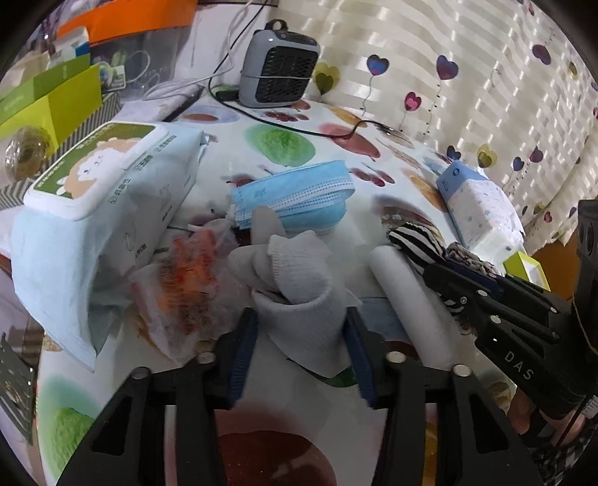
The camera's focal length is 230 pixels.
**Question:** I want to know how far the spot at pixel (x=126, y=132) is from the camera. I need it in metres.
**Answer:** 0.098 m

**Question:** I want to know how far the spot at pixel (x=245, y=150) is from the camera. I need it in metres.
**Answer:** 0.222 m

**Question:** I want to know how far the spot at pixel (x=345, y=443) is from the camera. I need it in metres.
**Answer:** 0.099 m

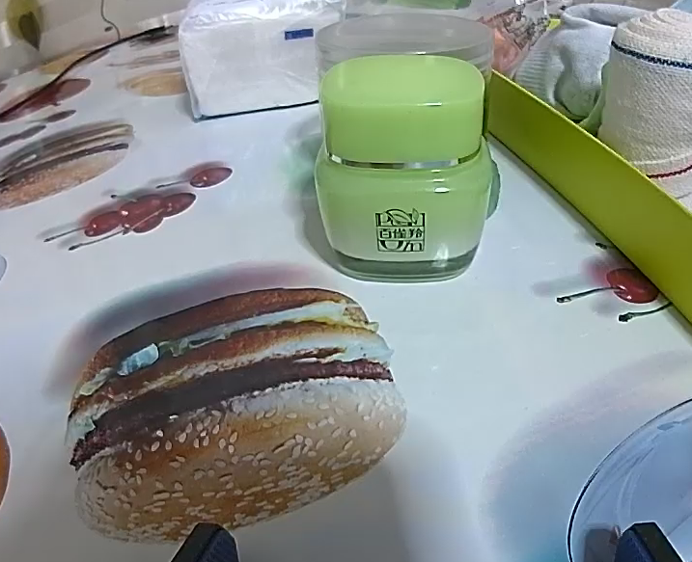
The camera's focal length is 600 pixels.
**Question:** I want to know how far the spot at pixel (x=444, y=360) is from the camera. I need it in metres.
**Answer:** 0.158 m

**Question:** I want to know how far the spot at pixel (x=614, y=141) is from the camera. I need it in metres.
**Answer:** 0.182 m

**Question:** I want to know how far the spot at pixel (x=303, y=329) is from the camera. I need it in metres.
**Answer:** 0.173 m

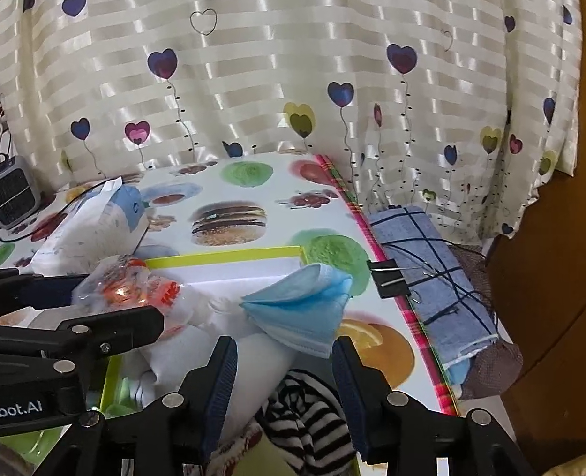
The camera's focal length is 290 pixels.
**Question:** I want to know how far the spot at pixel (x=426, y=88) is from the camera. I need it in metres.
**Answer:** 0.496 m

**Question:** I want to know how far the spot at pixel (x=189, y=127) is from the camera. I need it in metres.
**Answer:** 0.520 m

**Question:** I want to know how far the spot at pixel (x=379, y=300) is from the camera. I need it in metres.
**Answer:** 0.250 m

